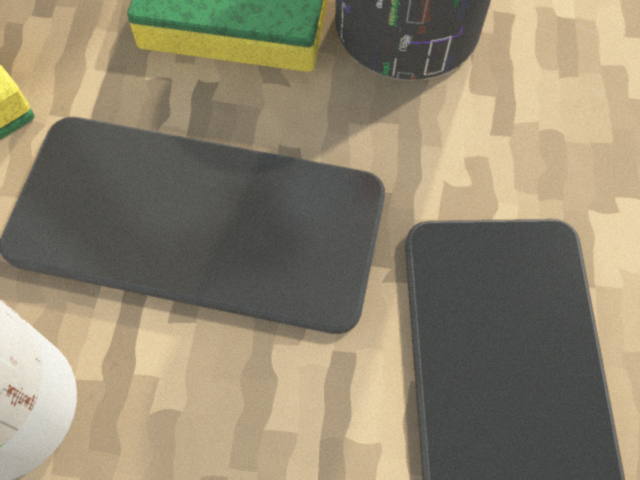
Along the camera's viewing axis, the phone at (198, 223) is 0.313 m out.
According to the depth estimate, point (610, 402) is 0.283 m from the camera.
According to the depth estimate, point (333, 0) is 0.377 m from the camera.
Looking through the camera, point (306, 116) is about 0.347 m away.
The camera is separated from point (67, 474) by 0.277 m.
